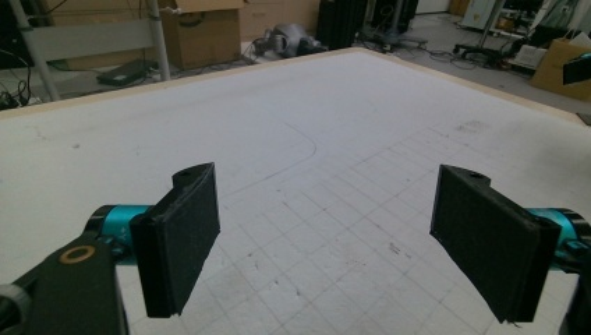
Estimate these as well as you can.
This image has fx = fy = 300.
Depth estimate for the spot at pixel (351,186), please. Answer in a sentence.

Seen from the camera, the spot at pixel (351,186) lies at a depth of 258 mm.

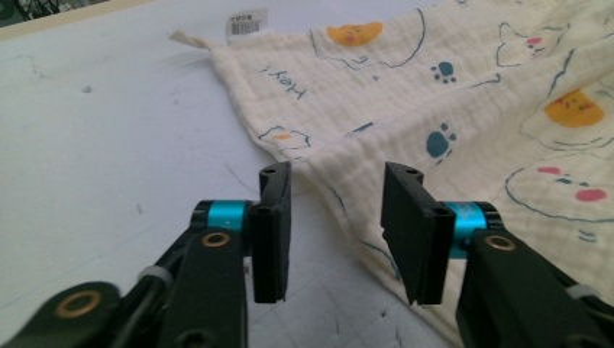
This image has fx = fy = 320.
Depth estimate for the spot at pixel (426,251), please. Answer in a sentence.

Seen from the camera, the spot at pixel (426,251) lies at a depth of 73 mm.

